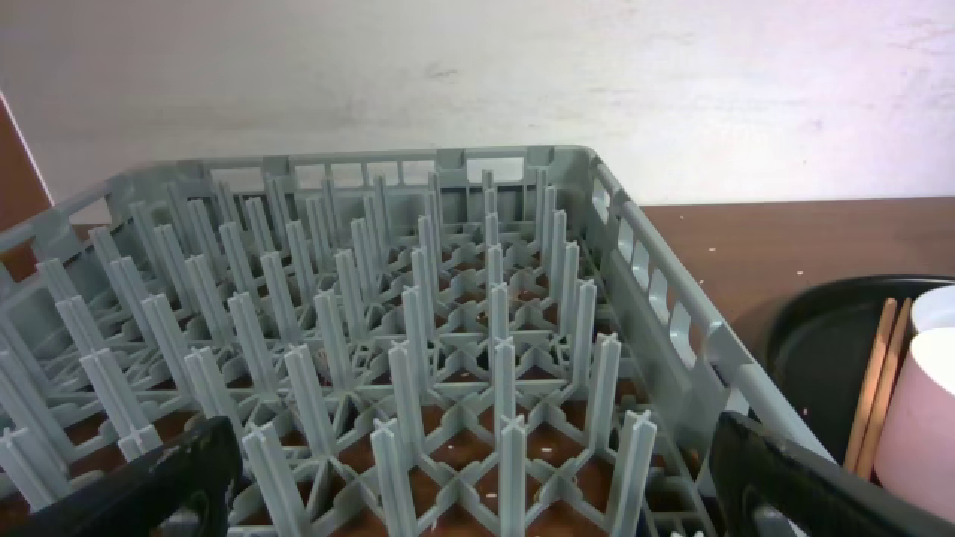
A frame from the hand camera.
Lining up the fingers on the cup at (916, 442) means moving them 21.5 centimeters to the right and 10.7 centimeters down.
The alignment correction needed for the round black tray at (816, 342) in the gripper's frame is 26.4 centimeters to the right and 14.3 centimeters down.
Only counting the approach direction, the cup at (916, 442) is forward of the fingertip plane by 10.4 centimeters.
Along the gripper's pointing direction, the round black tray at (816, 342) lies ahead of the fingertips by 24.1 centimeters.
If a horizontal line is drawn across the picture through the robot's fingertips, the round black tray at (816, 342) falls above it.
